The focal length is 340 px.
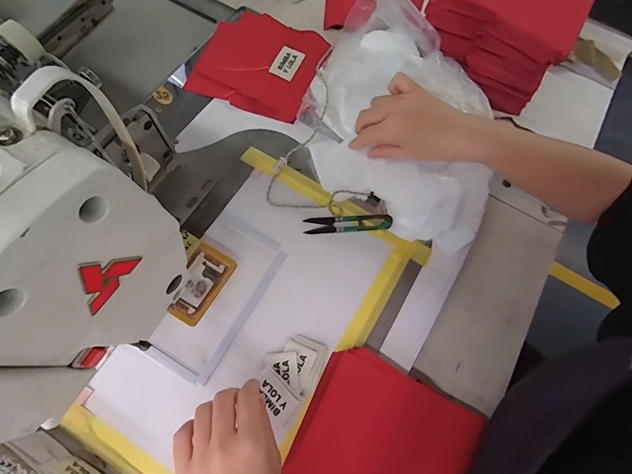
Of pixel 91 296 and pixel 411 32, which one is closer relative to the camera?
pixel 91 296

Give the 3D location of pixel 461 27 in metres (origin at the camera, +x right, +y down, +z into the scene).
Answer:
(0.190, -0.272, 0.445)

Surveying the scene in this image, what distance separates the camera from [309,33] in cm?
50.4

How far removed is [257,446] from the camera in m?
0.253

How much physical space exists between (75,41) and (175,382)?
1.535 ft

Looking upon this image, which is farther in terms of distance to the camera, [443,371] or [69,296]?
[443,371]

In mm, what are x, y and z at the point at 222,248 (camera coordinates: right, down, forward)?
(-109, 13, 401)

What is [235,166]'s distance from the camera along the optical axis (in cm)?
43.3

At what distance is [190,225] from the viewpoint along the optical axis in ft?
1.330

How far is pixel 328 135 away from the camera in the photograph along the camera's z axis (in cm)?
45.5

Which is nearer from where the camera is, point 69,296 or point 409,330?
point 69,296

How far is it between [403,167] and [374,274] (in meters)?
0.143

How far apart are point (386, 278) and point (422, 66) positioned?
0.271 m

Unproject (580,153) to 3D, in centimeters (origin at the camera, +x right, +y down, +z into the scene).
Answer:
(28.1, -8.9, 36.4)

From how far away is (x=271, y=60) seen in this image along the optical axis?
0.486 meters

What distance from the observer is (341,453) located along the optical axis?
32.9 centimetres

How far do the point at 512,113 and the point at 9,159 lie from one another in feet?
1.838

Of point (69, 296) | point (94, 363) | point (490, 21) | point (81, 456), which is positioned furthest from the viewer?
point (490, 21)

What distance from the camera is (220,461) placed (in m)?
0.247

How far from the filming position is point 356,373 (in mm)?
352

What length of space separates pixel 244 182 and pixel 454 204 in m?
0.262

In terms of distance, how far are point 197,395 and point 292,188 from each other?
253 mm

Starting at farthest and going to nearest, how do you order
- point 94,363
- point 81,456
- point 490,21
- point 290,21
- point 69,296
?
point 290,21 > point 490,21 > point 81,456 > point 94,363 > point 69,296
